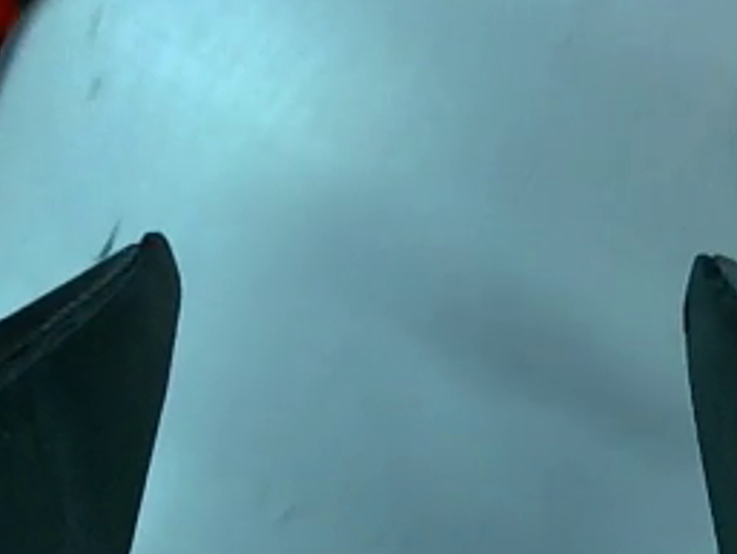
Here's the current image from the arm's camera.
Point x=434, y=127 — depth? (Unit: cm) Digits only. -> 28.4
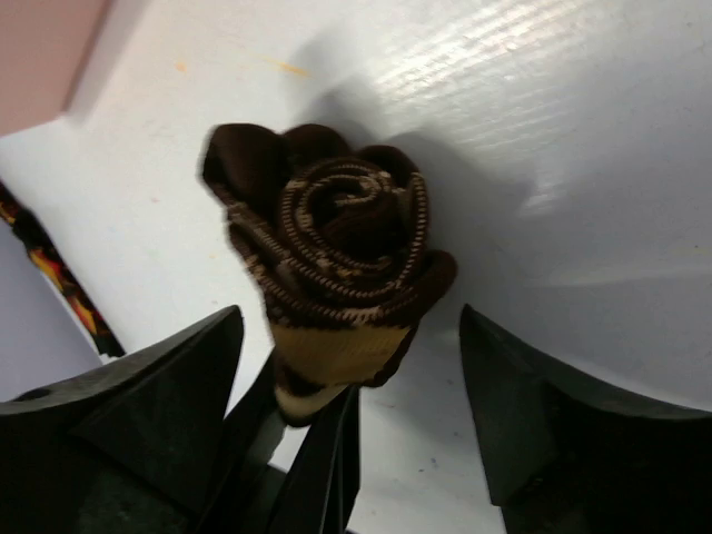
Point x=196, y=424 — depth? (Unit: cm) Digits only. -> 11.0
